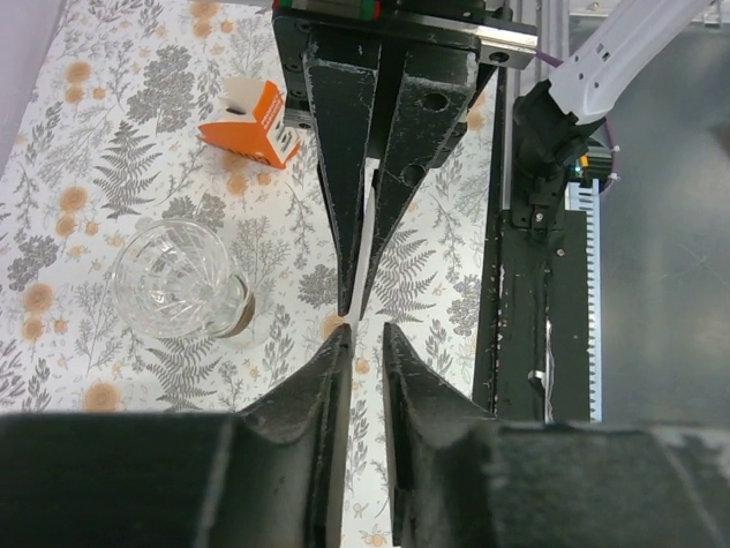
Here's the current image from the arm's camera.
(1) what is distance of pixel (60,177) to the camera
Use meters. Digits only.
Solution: 0.66
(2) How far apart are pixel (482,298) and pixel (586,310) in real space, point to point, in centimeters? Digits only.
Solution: 13
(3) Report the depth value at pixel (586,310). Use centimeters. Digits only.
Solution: 57
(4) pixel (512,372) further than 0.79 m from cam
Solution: no
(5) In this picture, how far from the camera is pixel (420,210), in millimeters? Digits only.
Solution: 617
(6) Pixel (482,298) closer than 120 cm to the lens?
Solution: yes
